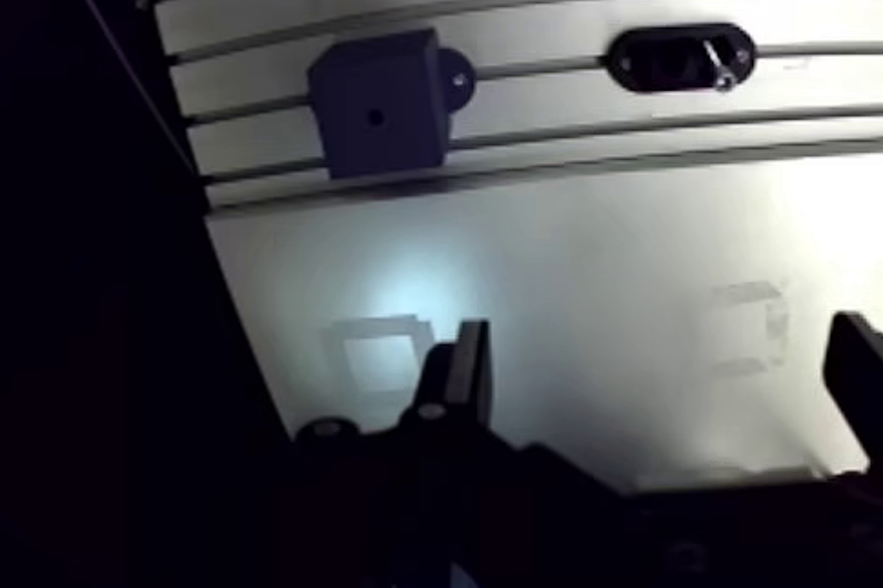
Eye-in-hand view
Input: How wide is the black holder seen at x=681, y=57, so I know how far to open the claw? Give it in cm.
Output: roughly 4.6 centimetres
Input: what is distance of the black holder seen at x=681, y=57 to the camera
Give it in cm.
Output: roughly 45.5 centimetres
